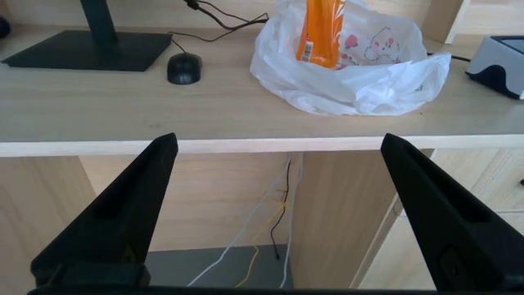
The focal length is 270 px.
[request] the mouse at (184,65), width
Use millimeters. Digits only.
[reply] 50
